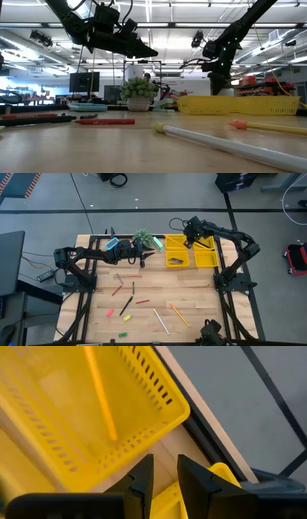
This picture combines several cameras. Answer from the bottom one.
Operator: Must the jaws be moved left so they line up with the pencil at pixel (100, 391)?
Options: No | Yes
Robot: Yes
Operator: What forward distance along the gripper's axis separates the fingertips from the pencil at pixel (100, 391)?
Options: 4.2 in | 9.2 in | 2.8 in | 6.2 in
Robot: 2.8 in
